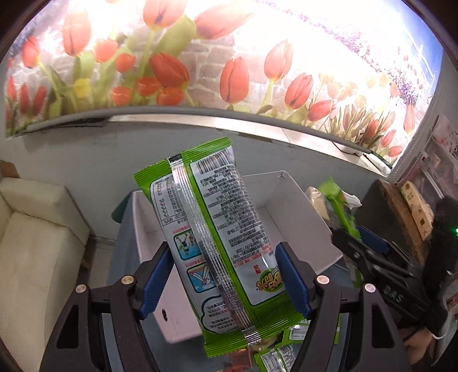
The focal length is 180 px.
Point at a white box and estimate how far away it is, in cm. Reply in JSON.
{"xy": [288, 216], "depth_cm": 35.4}
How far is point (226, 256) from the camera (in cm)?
10.0
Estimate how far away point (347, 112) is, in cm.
35.2
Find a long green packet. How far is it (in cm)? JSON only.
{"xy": [221, 249], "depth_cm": 10.1}
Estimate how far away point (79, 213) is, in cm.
58.6
